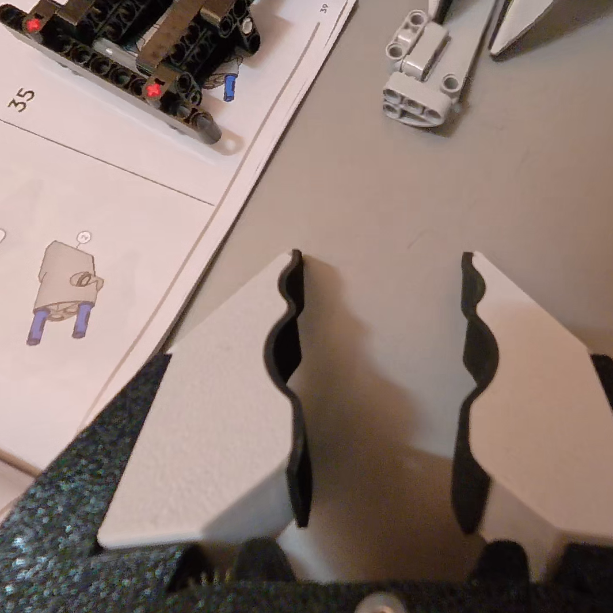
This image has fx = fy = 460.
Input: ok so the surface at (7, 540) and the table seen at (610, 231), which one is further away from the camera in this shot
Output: the table seen at (610, 231)
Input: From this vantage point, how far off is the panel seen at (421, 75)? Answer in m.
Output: 0.157 meters
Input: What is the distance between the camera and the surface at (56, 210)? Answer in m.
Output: 0.174 meters
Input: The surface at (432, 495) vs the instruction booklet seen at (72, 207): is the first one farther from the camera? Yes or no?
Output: no
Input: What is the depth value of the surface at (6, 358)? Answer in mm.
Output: 161 millimeters
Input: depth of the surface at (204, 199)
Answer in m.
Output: 0.167 meters
